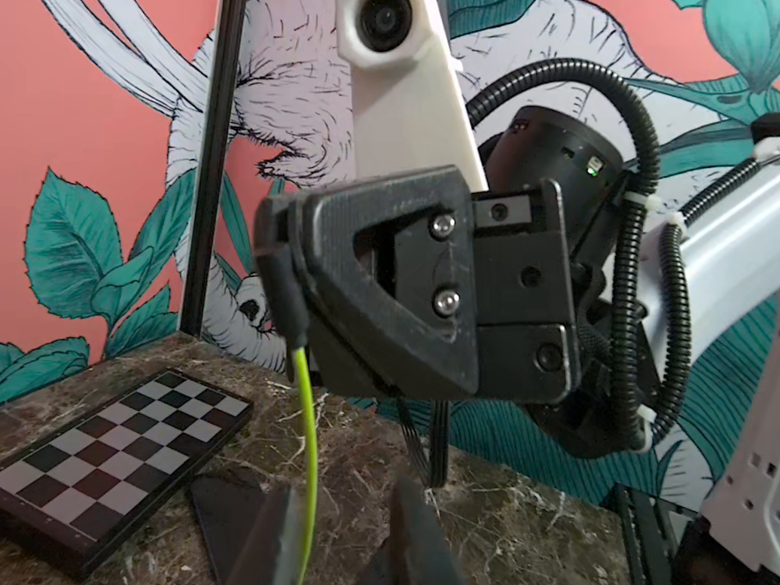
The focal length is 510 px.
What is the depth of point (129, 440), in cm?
55.1
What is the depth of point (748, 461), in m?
0.360
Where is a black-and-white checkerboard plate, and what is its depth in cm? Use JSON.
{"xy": [70, 497], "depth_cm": 46.1}
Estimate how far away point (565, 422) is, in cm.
23.7
